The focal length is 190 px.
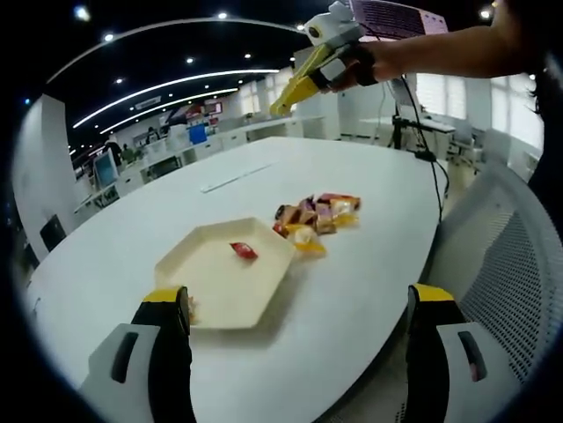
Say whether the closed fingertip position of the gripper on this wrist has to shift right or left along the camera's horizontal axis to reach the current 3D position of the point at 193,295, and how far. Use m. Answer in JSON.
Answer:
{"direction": "left", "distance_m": 0.135}

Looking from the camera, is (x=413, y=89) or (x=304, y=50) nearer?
(x=413, y=89)

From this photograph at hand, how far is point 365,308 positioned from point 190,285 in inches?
9.34

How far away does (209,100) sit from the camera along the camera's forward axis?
533.2 cm

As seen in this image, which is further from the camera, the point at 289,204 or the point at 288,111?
the point at 289,204

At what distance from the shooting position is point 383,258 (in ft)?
0.789

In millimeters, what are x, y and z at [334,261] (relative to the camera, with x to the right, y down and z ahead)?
(57, 73, 252)

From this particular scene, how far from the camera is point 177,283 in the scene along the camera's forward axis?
0.225 m

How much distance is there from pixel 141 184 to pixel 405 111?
2.609 m

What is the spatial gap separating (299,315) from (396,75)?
0.374 metres

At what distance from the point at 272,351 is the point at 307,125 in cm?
445.1

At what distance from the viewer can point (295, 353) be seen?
0.145m

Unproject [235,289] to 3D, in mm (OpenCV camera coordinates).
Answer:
(-78, 105, 219)

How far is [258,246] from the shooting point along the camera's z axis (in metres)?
0.291

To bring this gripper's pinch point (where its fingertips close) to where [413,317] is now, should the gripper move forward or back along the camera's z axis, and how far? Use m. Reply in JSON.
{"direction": "back", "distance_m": 0.055}

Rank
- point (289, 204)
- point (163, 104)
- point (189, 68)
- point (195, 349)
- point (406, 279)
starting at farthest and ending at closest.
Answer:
point (163, 104)
point (189, 68)
point (289, 204)
point (406, 279)
point (195, 349)

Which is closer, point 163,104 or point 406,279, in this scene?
point 406,279

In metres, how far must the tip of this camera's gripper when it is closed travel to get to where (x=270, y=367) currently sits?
0.107

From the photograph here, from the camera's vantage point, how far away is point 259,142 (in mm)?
1213

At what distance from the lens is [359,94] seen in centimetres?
396.0

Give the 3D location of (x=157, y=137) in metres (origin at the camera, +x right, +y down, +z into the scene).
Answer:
(-4.116, -2.174, 4.162)

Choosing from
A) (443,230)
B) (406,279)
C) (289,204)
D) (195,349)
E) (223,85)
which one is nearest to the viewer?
(195,349)

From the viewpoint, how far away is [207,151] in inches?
86.37

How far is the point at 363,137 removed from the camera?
4380 mm

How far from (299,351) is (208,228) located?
0.251 meters

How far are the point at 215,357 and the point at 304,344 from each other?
0.099m

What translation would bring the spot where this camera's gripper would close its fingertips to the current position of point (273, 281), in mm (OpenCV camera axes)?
(-25, 43, 104)
